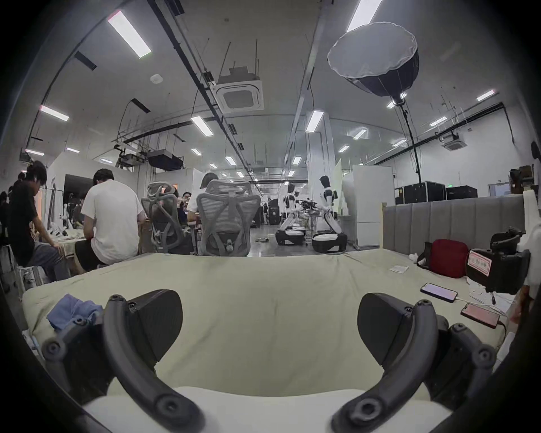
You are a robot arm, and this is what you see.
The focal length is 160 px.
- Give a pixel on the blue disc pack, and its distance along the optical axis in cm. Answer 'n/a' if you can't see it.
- n/a
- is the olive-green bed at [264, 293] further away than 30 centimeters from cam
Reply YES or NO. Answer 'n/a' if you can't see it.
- YES
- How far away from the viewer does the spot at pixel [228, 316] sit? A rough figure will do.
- 40 centimeters
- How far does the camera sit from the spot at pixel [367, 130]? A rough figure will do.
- 575 centimeters
